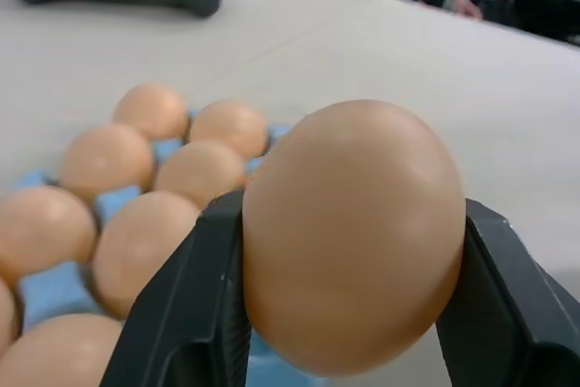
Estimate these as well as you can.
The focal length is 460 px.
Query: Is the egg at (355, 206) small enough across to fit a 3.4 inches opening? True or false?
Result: true
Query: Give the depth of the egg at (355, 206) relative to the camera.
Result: about 2.9 inches
